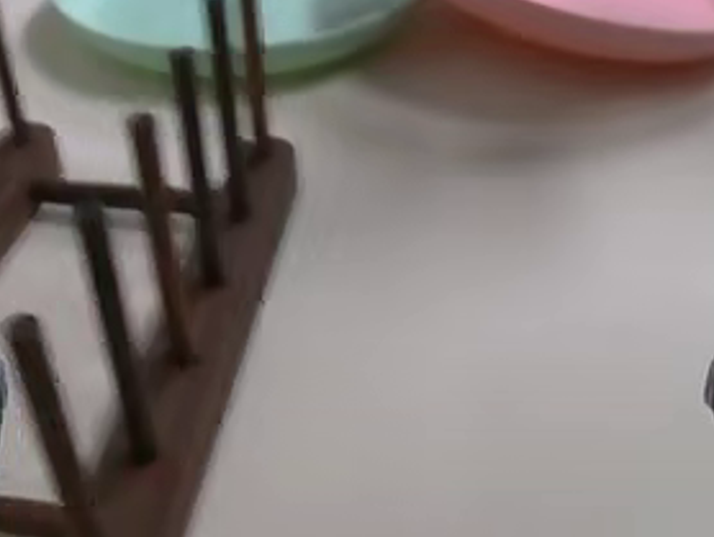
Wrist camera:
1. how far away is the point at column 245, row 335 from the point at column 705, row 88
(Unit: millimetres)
248 millimetres
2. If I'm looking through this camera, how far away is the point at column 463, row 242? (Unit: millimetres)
370 millimetres
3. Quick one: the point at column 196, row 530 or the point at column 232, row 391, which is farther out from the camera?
the point at column 232, row 391
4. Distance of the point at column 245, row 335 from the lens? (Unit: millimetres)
328 millimetres
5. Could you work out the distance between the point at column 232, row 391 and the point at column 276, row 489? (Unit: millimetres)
41 millimetres
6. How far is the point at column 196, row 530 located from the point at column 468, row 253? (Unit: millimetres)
148 millimetres
